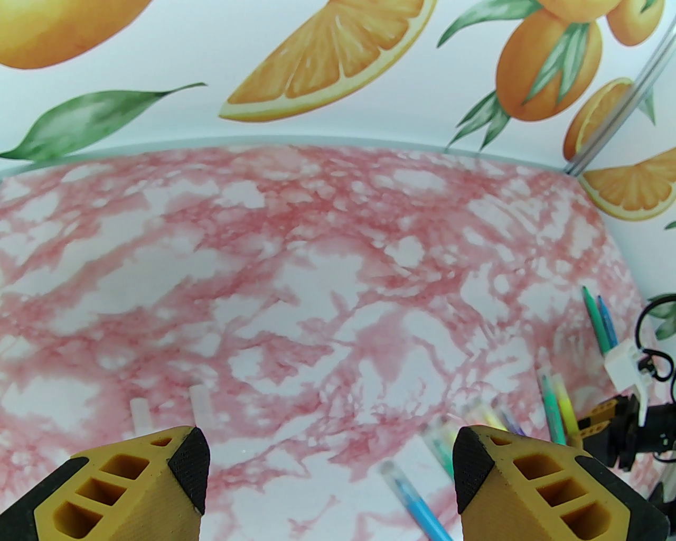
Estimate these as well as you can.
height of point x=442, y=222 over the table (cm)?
Approximately 0 cm.
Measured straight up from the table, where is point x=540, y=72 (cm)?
Approximately 19 cm.
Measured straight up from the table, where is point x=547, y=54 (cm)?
Approximately 23 cm.
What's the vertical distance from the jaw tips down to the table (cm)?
Approximately 19 cm.
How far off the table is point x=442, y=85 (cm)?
Approximately 10 cm.
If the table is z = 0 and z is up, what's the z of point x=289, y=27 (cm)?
Approximately 15 cm.
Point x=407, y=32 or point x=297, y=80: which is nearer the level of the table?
Point x=297, y=80.
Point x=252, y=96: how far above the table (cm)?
Approximately 5 cm.
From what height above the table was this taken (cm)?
Approximately 29 cm.
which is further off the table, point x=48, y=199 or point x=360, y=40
Point x=360, y=40.
